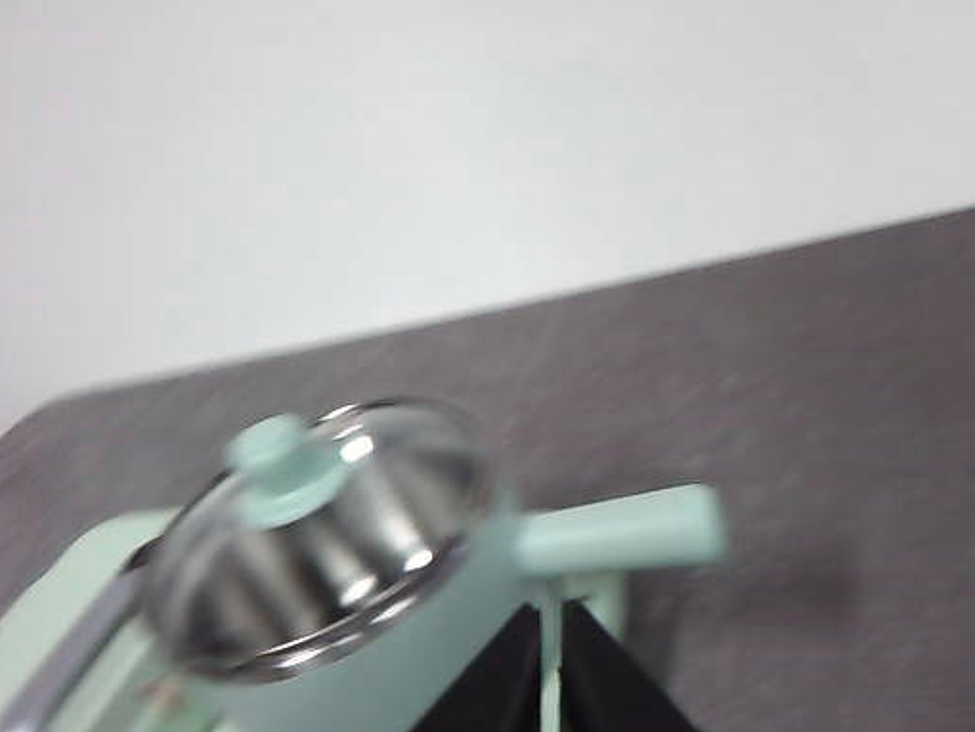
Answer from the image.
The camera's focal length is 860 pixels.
From the middle of the image, which direction, right or left, should a sideways sweep go so that it reaches the border having never met the mint-green knob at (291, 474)? right
Reading the photo left to right like a line of English text, do you come to the mint-green knob before or after the photo's centre? before
